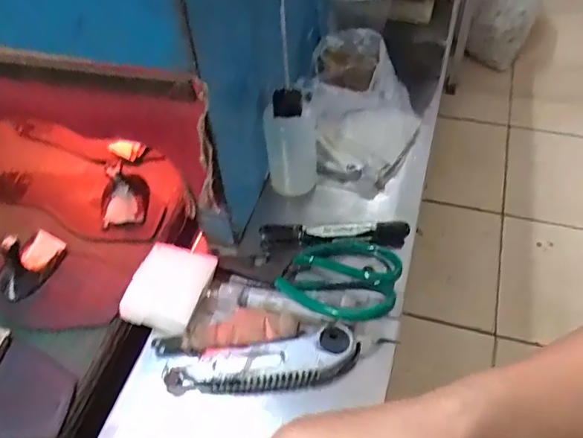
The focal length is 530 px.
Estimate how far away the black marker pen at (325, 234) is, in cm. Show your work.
Edge pixels: (259, 234), (408, 234)
Real size parallel to the image plane ≈ 14.1 cm
Size in pixels = 408 - 259 = 149 px
Depth = focal length · real size / size in pixels = 530 · 14.1 / 149 = 50.2 cm
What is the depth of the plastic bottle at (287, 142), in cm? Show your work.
Edge pixels: (287, 88), (293, 196)
Real size parallel to the image plane ≈ 10.9 cm
Size in pixels = √((293 - 287)² + (196 - 88)²) = 108 px
Depth = focal length · real size / size in pixels = 530 · 10.9 / 108 = 53.5 cm
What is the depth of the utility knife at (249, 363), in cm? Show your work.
Edge pixels: (167, 390), (360, 344)
Real size parallel to the image plane ≈ 15.9 cm
Size in pixels = √((360 - 167)² + (390 - 344)²) = 198 px
Depth = focal length · real size / size in pixels = 530 · 15.9 / 198 = 42.6 cm
